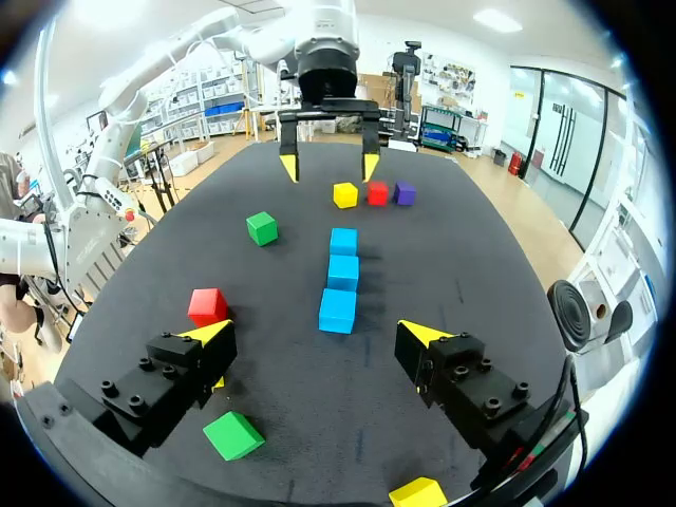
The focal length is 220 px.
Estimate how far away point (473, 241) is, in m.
0.298
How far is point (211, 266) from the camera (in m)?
0.259
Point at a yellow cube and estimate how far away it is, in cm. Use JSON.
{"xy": [345, 194], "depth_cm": 35.1}
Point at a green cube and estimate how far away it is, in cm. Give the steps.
Position in the image: (261, 224)
Endpoints: (257, 215), (268, 242)
Size in pixels = sqrt((268 - 257)**2 + (242 - 215)**2) = 29 px
True size ~ 4.0 cm
Distance from the camera = focal length * true size / size in pixels = 220 * 4.0 / 29 = 30.3 cm
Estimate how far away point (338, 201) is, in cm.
36.2
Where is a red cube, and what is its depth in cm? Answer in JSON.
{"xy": [207, 311], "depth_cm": 17.7}
